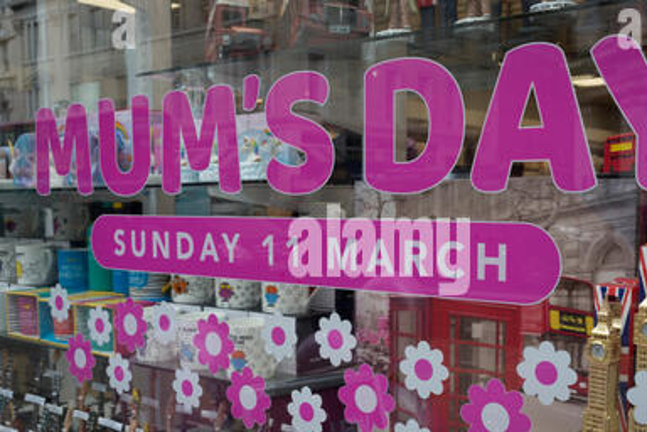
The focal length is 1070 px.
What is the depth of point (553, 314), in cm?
100.8
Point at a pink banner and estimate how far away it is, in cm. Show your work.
Location: (342, 253)
Endpoints: (93, 240), (558, 264)
Apparent size = √((558 - 93)² + (264 - 240)²) = 466 px
Actual size ≈ 48.8 cm
Distance from the camera = focal length · actual size / apparent size = 1070 · 48.8 / 466 = 112.1 cm
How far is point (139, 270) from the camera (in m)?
1.289
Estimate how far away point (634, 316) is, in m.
0.969
